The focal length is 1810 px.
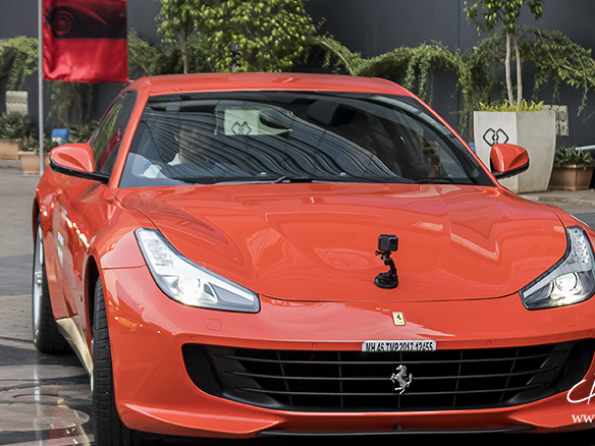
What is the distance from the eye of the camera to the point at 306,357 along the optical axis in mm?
6412

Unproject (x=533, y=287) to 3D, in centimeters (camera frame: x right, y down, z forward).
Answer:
(87, 24, 670)

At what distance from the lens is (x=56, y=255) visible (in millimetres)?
8458

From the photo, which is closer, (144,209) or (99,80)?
(144,209)

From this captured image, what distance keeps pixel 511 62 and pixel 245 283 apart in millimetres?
15059

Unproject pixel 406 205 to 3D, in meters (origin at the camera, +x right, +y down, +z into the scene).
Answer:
(0.44, -0.07, 7.33)

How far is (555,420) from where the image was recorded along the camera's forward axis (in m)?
6.63

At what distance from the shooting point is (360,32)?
2307cm

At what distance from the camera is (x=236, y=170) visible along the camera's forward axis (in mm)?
7802

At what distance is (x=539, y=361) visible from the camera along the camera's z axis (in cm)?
663

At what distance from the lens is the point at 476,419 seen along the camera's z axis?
258 inches

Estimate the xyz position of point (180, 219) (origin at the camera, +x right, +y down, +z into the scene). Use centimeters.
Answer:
(-46, -1, 707)

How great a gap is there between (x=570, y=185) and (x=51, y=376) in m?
12.7

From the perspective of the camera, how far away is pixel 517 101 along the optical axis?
2060cm

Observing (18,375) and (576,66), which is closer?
(18,375)

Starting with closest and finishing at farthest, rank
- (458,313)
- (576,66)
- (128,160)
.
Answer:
(458,313) → (128,160) → (576,66)

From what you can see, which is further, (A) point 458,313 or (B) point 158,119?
(B) point 158,119

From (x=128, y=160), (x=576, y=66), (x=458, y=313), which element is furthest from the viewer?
(x=576, y=66)

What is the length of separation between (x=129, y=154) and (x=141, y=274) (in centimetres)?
127

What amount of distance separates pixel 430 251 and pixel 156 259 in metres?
1.03

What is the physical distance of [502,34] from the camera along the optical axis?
21103 mm

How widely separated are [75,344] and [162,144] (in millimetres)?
960

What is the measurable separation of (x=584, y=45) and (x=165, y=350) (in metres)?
15.2
